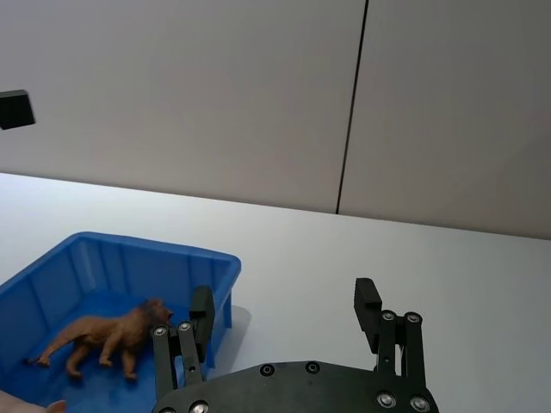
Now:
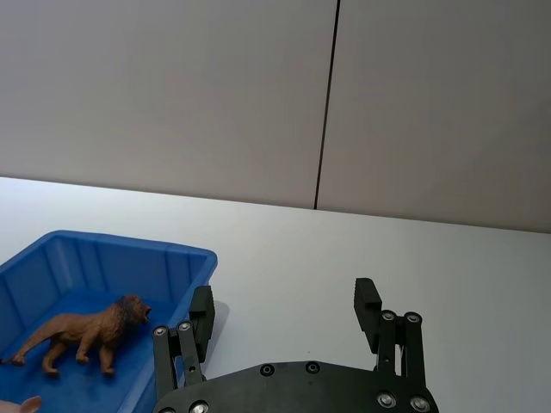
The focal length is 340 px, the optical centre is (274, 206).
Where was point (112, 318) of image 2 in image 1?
[135, 322]
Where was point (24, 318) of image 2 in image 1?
[49, 319]
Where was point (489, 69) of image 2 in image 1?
[526, 70]
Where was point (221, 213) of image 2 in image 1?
[242, 217]
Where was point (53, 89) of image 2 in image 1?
[80, 92]
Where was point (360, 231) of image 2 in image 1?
[384, 237]
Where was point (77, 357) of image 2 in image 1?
[101, 361]
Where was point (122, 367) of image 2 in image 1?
[144, 373]
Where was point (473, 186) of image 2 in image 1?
[504, 193]
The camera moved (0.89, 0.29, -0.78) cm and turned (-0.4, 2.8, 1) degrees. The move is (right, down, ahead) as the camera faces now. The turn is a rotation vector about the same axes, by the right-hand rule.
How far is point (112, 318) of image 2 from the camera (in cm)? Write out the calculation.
In image 1: (135, 322)
Lens distortion: small
Without the rotation = (135, 322) rotated by (0.4, -2.8, -1) degrees = (118, 324)
Disparity in x = 118 - 112 = 6 px, too small to triangulate
Depth ≈ 29.3 cm
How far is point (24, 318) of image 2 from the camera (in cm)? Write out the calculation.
In image 1: (49, 319)
Lens distortion: small
Without the rotation = (49, 319) rotated by (0.4, -2.8, -1) degrees = (27, 324)
Disparity in y = 324 - 318 = 6 px, too small to triangulate
Depth ≈ 31.0 cm
